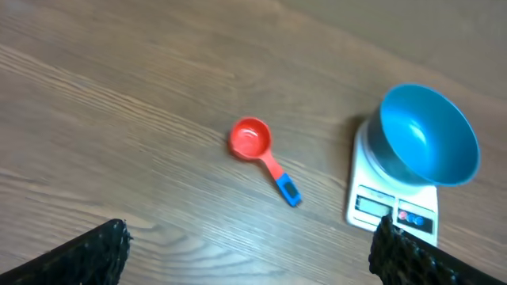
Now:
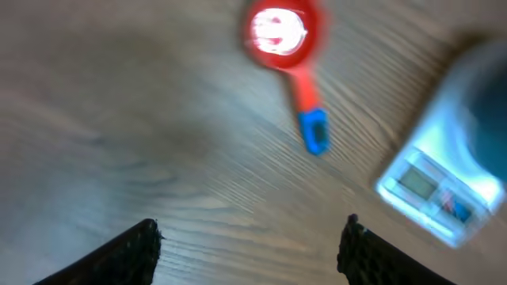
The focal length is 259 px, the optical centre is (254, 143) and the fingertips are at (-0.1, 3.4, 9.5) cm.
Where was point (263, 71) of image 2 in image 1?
[245, 164]
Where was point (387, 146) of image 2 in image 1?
[342, 191]
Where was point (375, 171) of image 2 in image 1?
[342, 209]
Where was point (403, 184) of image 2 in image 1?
[366, 212]
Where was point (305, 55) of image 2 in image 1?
[265, 147]
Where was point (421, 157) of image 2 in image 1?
[366, 189]
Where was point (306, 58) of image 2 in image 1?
[266, 149]
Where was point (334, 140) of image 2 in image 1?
[305, 195]
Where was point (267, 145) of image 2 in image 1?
[261, 207]
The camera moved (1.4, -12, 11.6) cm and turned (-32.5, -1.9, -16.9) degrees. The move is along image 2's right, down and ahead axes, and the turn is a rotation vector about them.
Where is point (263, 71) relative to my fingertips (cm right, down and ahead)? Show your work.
Match in image 1: (245, 164)
Lens distortion: small
Without the rotation = (245, 164) rotated by (32.5, 1.9, 16.9) degrees = (271, 6)
Parallax in y = 6 − 71 = -65 px
Pixels from centre = 6 − 143 = -137 px
Depth = (focal length × move down − pixels from centre × move ahead) ÷ parallax = (259 × (-12) − (-137) × 11.6) ÷ (-65) = (-3108 − (-1589.2)) ÷ (-65) = -1518.8 ÷ (-65) = 23.4 cm
Right of the camera = (x − centre x) × depth ÷ focal length = (263 − 254) × 23.4 ÷ 259 = 0.8 cm
Down from the camera = (y − centre y) × depth ÷ focal length = (71 − 143) × 23.4 ÷ 259 = -6.5 cm
From the fingertips = (right, down, depth) − fingertips = (0.8, -6.5, 23.4) − (-0.1, 3.4, 9.5) = (0.9, -9.9, 13.9) cm
Would closing now pinch that exact spot? no
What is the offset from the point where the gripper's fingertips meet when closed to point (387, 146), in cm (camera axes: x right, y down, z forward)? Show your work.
Match in image 1: (342, 191)
Lens distortion: small
Without the rotation = (342, 191) rotated by (32.5, 1.9, 16.9) degrees = (359, 68)
Parallax in y = 68 − 146 = -78 px
Pixels from centre = 68 − 143 = -75 px
Depth = (focal length × move down − pixels from centre × move ahead) ÷ parallax = (259 × (-12) − (-75) × 11.6) ÷ (-78) = (-3108 − (-870)) ÷ (-78) = -2238 ÷ (-78) = 28.7 cm
Right of the camera ≈ 14.9 cm
Down from the camera ≈ 0.4 cm
From the fingertips = (right, down, depth) − fingertips = (14.9, 0.4, 28.7) − (-0.1, 3.4, 9.5) = (15.0, -3.0, 19.2) cm
Would closing now pinch that exact spot? no
